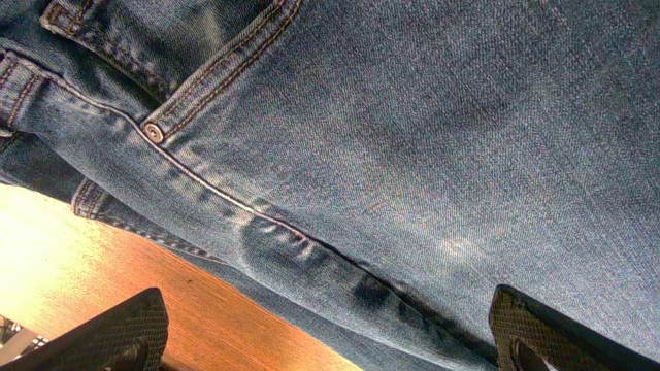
alignment offset from the tool axis to the jeans at <414, 134> ... right by 3.0 cm; up by 3.7 cm
fingertip plane to the jeans at <414, 134> ... 4.3 cm
